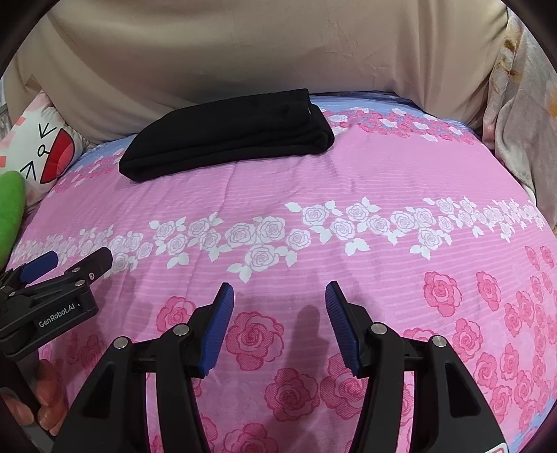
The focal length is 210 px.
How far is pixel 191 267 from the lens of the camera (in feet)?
0.53

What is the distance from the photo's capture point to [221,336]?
91mm

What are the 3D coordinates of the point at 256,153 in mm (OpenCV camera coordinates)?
(-30, -101, 259)

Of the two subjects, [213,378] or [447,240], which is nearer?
[213,378]

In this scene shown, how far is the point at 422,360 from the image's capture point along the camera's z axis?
6.1 centimetres

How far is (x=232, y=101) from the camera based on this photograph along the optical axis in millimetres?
310

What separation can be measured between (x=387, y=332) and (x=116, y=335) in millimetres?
181

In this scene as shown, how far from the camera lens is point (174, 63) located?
0.899ft

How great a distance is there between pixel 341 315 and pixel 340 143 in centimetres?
26.0

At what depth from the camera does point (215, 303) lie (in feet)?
0.32

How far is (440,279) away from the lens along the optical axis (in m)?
0.14

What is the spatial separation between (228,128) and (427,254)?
254mm

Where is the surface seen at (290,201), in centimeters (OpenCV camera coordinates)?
(0.9, -3.0, 20.4)

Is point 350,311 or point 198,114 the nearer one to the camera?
point 350,311

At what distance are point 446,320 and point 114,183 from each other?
44.9 cm

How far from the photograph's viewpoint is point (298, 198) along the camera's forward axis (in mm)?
206

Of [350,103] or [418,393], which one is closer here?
[418,393]
